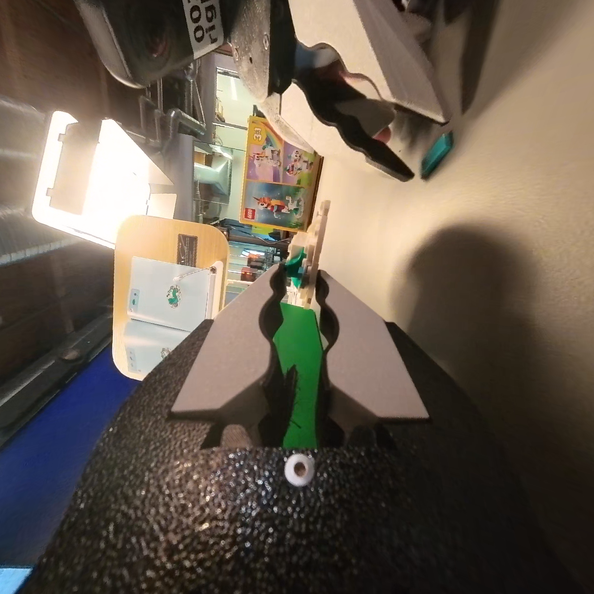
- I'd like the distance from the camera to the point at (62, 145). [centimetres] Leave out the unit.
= 44.2
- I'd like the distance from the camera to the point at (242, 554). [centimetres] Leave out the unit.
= 4.0
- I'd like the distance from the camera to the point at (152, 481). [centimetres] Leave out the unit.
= 4.9
